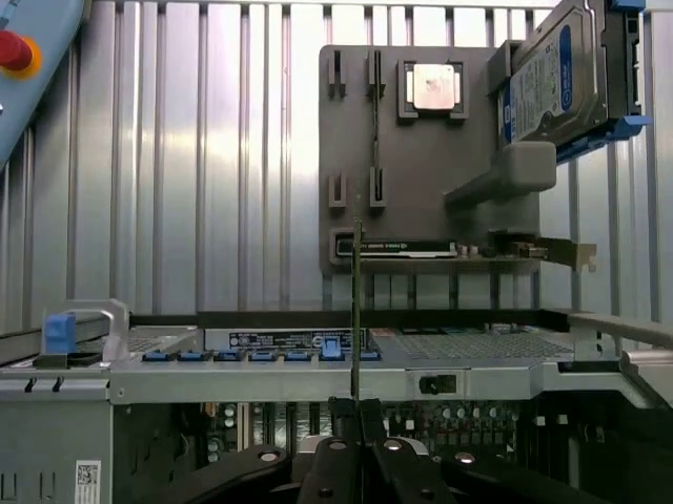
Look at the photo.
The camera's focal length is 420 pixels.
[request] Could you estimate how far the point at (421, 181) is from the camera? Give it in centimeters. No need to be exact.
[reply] Roughly 39 centimeters
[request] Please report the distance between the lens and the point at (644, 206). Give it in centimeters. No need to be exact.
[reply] Roughly 40 centimeters
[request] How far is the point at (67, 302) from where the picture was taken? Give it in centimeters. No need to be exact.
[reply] Roughly 25 centimeters
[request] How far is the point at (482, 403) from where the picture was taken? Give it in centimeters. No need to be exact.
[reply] Roughly 37 centimeters
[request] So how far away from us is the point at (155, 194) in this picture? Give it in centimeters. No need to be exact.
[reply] Roughly 39 centimeters
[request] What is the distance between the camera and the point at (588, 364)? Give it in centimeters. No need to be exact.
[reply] Roughly 24 centimeters
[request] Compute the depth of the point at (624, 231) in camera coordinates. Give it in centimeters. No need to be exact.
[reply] Roughly 40 centimeters
